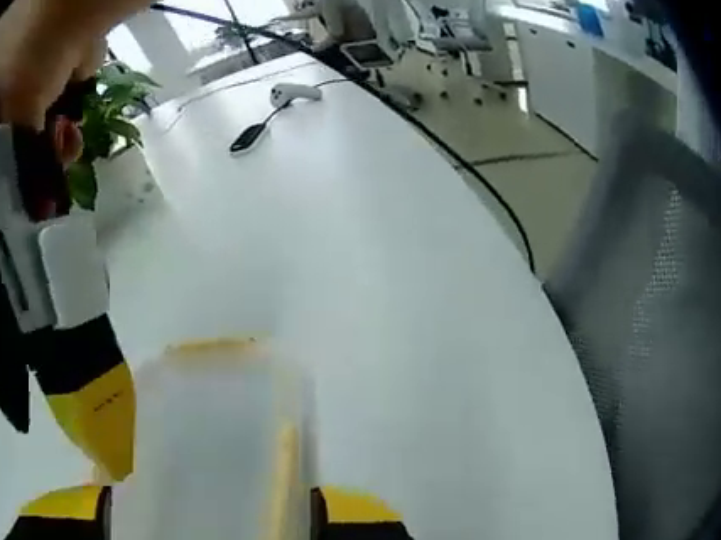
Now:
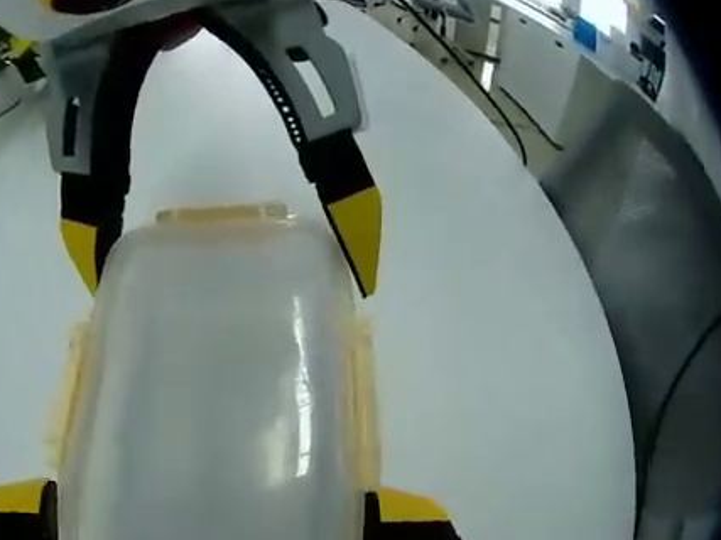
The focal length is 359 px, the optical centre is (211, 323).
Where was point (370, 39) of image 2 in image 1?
[366, 131]
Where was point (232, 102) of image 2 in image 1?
[214, 259]
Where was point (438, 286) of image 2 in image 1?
[362, 480]
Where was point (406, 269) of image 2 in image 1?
[331, 463]
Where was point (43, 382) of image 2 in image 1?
hidden
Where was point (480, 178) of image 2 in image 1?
[458, 312]
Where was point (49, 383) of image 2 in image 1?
hidden
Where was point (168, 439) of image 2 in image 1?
out of view
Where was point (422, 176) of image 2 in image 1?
[383, 333]
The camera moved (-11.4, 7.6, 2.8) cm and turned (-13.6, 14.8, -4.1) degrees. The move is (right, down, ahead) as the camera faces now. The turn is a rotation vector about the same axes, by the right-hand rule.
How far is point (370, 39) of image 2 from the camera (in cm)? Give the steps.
In image 1: (366, 131)
Lens distortion: too large to triangulate
Estimated depth ~ 41.9 cm
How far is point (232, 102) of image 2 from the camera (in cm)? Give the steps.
In image 1: (214, 259)
Lens distortion: too large to triangulate
Estimated depth ~ 34.7 cm
